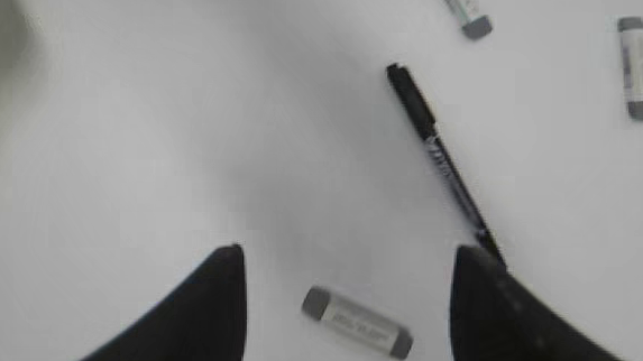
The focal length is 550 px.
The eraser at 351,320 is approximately 1.7cm in width.
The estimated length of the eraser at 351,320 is 6.6cm.
